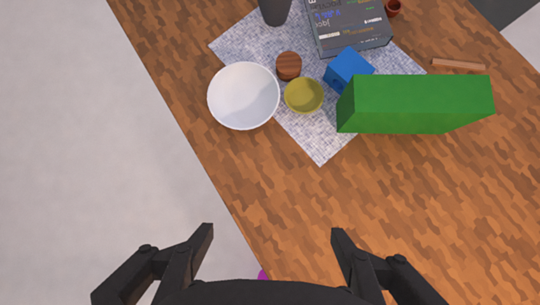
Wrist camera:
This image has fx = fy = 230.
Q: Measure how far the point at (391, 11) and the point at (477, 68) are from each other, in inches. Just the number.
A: 8.6
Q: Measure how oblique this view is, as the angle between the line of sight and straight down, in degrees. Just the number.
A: 11
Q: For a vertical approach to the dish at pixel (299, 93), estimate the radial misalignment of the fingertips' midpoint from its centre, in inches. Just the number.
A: 9.2
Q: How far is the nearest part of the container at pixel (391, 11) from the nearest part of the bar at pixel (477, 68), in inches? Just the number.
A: 5.0
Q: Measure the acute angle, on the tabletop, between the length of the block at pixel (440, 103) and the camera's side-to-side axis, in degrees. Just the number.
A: 2
